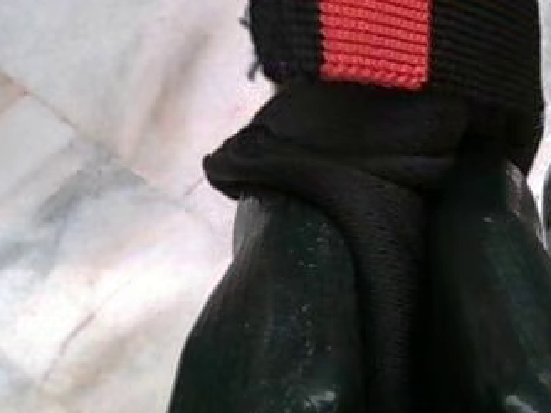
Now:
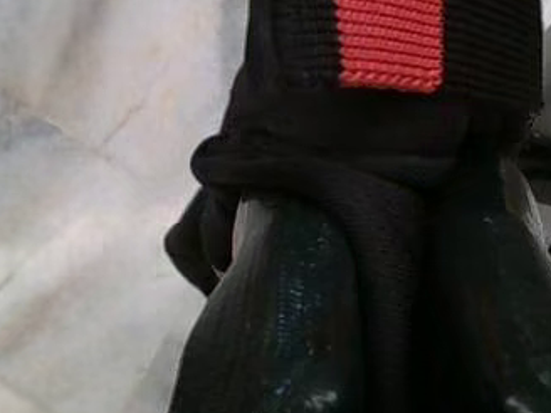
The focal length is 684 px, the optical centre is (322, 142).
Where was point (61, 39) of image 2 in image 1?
[152, 97]
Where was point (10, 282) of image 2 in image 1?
[91, 322]
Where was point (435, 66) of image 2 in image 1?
moved
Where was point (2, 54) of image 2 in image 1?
[99, 109]
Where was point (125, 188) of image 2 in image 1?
[201, 239]
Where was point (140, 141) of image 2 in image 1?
[218, 195]
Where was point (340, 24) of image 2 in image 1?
moved
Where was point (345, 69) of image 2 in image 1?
moved
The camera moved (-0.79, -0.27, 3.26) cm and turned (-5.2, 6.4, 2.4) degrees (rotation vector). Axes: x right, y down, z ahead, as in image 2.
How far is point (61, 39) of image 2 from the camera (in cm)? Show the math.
Match in image 1: (152, 97)
Lens distortion: small
Corrected for the turn = (152, 97) rotated by (5.2, -6.4, -2.4) degrees = (63, 41)
Parallax in x = 63 - 61 = 2 px, too small to triangulate
Depth by eye ≈ 91.3 cm
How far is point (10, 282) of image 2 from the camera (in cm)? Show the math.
Match in image 1: (91, 322)
Lens distortion: small
Corrected for the turn = (91, 322) rotated by (5.2, -6.4, -2.4) degrees = (15, 275)
Parallax in y = 275 - 282 = -7 px, too small to triangulate
Depth by eye ≈ 80.3 cm
